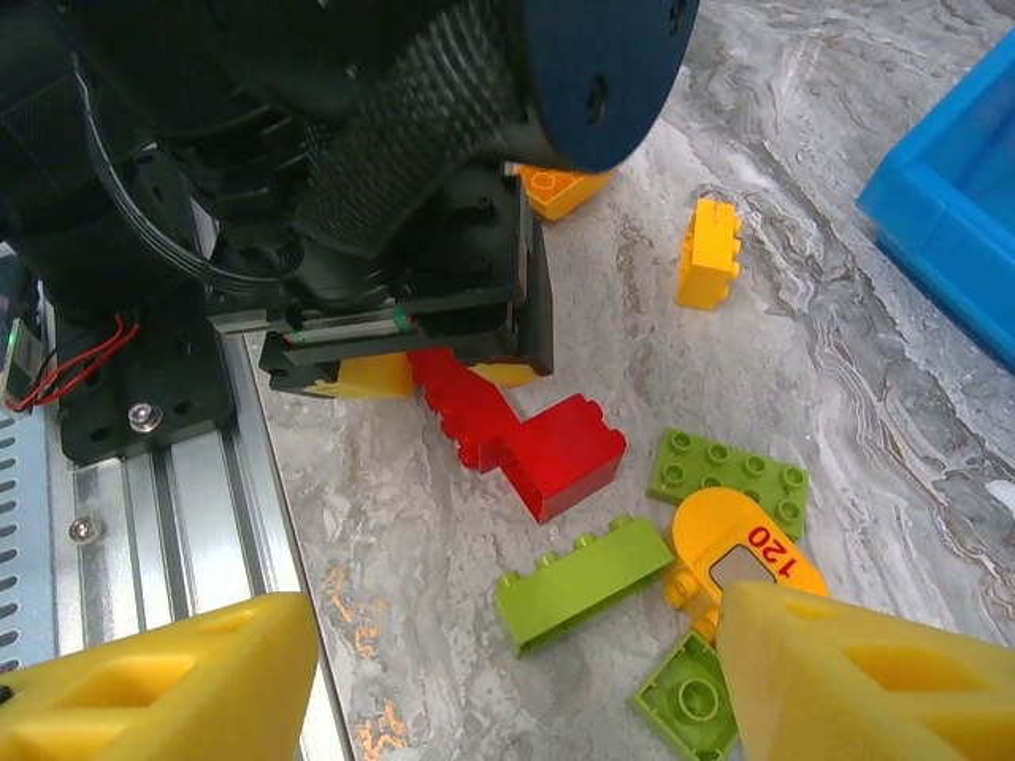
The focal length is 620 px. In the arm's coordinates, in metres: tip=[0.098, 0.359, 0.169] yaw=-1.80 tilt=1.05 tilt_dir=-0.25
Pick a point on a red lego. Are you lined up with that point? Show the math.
Red lego: pixel (562, 455)
Spot straight below the gripper: (505, 727)
Offset right in the image ≈ 0.023 m
Offset up in the image ≈ 0.090 m
Image right, in the arm's axes = (cos(yaw), sin(yaw)) = (cos(-1.80), sin(-1.80)) = (-0.227, -0.974)
Image up, in the arm's axes = (-sin(yaw), cos(yaw)) = (0.974, -0.227)
Move = offset right × image right + offset up × image up = 0.023 × (-0.227, -0.974) + 0.090 × (0.974, -0.227) = (0.082, -0.043) m
Goal = tip + move = (0.098, 0.359) + (0.082, -0.043) = (0.180, 0.316) m
Length of the move = √(0.082² + (-0.043)²) = 0.093 m
Lined up (within 0.02 m)? 0.093 ≥ 0.02, so no
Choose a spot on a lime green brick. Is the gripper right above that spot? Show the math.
Lime green brick: pixel (692, 463)
Spot straight below the gripper: (505, 727)
Offset right in the image ≈ 0.081 m
Offset up in the image ≈ 0.098 m
Image right, in the arm's axes = (cos(yaw), sin(yaw)) = (cos(-1.80), sin(-1.80)) = (-0.227, -0.974)
Image up, in the arm's axes = (-sin(yaw), cos(yaw)) = (0.974, -0.227)
Move = offset right × image right + offset up × image up = 0.081 × (-0.227, -0.974) + 0.098 × (0.974, -0.227) = (0.077, -0.101) m
Goal = tip + move = (0.098, 0.359) + (0.077, -0.101) = (0.175, 0.258) m
Length of the move = √(0.077² + (-0.101)²) = 0.127 m
Lined up (within 0.02 m)? 0.127 ≥ 0.02, so no
